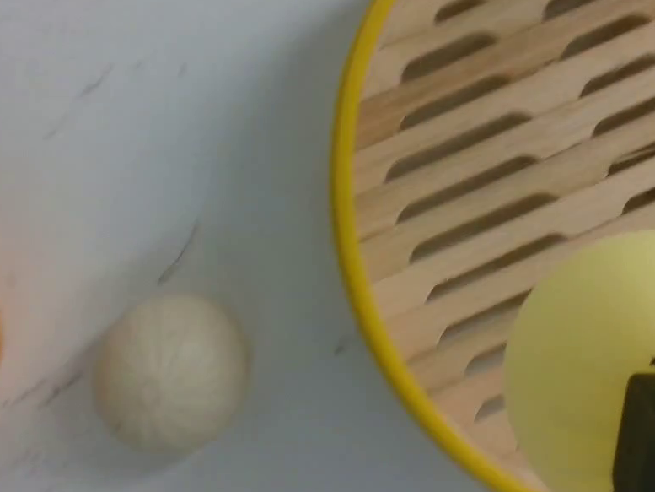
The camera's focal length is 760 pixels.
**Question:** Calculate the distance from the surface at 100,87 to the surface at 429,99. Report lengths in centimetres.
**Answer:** around 12.5 centimetres

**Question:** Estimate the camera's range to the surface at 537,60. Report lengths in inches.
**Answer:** around 10.1 inches

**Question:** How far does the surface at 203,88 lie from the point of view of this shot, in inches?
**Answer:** around 11.5 inches

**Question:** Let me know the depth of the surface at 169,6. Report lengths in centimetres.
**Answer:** around 29.3 centimetres

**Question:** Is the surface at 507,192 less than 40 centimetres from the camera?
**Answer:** yep

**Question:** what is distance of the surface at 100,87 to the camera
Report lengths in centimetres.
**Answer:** around 29.3 centimetres

